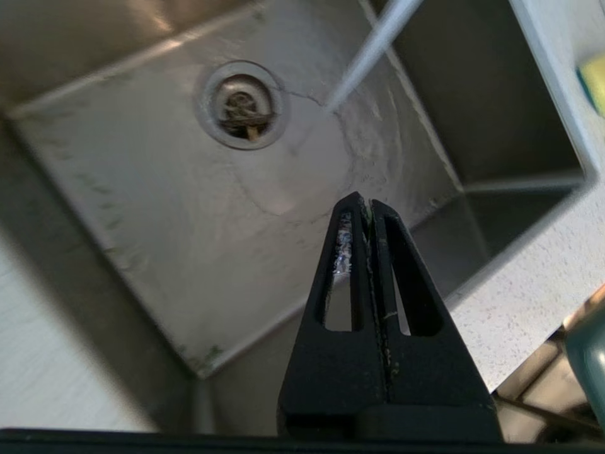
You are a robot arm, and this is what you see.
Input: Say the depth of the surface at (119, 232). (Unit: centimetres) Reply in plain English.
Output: Close to 51.8 centimeters.
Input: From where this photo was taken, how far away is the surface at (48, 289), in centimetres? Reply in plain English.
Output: Roughly 30.3 centimeters from the viewpoint.
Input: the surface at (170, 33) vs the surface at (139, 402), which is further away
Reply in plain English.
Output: That would be the surface at (170, 33).
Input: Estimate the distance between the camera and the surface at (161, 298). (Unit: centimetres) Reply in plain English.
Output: The surface at (161, 298) sits about 52.2 centimeters away.
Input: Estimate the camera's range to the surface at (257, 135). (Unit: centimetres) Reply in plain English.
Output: It's about 57.3 centimeters away.
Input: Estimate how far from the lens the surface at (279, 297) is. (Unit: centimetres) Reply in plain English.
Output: Close to 56.0 centimeters.
